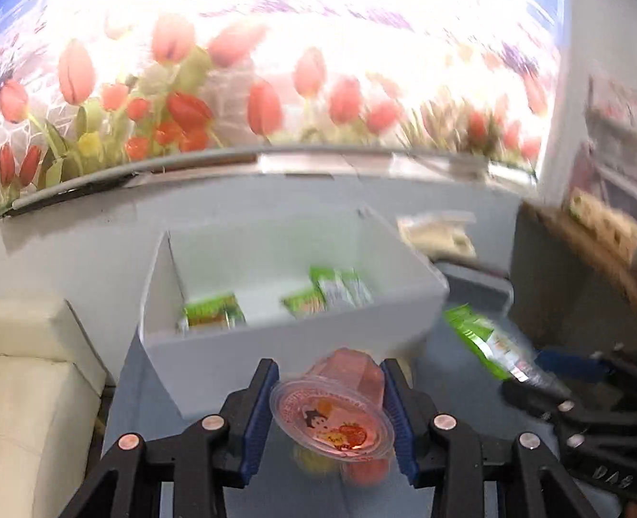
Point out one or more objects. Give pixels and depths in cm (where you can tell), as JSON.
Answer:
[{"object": "pink jelly cup", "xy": [332, 409], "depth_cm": 9.1}, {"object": "white box", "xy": [296, 342], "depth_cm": 24.0}, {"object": "cream sofa", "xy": [14, 390]}]

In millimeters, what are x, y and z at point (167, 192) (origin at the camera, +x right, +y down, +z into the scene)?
(-296, -137, 516)

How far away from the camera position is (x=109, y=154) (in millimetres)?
410

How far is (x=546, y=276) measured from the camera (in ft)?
2.701

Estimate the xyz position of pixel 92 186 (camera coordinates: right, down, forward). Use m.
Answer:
(-0.464, -0.162, 0.461)

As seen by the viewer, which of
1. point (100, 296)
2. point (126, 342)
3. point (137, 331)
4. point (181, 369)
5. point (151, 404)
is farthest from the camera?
point (126, 342)

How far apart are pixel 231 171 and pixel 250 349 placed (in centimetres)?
41.0

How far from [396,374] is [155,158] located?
51.6 centimetres

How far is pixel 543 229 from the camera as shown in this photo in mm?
702

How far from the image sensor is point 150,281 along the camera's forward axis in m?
0.252

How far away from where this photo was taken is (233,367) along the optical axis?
23.1 cm

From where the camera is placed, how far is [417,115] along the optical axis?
0.521 meters

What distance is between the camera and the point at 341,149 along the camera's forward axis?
1.749 feet

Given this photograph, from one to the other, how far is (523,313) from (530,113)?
0.733m

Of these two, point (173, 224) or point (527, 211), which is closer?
point (173, 224)

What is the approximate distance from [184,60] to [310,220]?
1.162ft

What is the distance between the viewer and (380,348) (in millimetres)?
288

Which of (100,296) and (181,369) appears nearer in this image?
(181,369)
